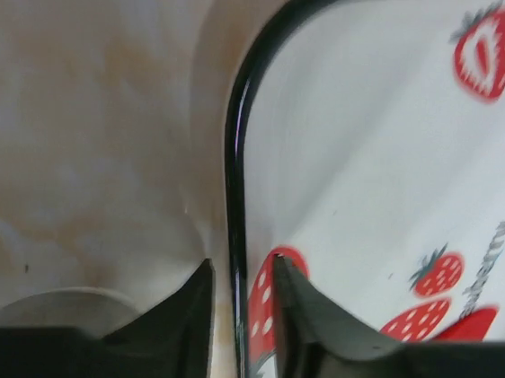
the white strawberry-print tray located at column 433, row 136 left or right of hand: Right.
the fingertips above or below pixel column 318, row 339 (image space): Above.
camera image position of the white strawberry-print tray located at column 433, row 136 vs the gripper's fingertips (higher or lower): Higher.
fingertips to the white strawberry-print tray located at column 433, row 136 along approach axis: 5 centimetres.
